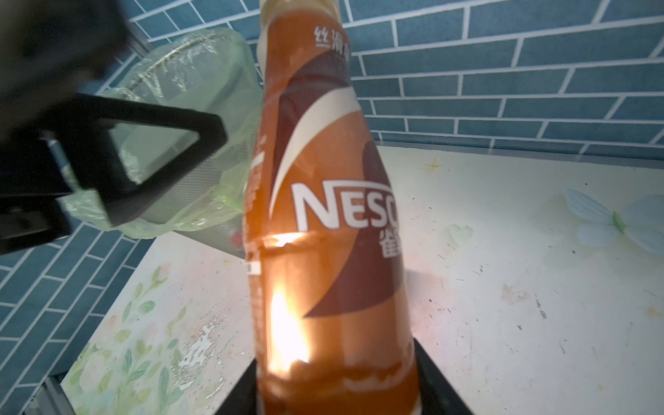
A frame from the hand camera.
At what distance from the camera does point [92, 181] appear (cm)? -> 12.2 cm.
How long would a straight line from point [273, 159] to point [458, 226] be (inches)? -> 15.1 in.
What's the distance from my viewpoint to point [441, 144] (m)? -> 0.481 m.
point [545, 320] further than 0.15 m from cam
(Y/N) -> Y.
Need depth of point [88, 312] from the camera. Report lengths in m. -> 0.592 m.
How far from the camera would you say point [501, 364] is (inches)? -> 11.5 in.
